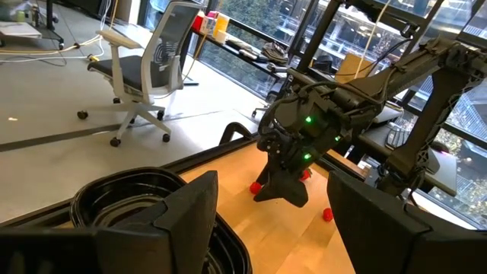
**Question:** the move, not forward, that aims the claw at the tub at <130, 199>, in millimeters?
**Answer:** Left: 179 millimeters / down: 148 millimeters

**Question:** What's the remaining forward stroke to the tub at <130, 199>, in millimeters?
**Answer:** 210 millimeters

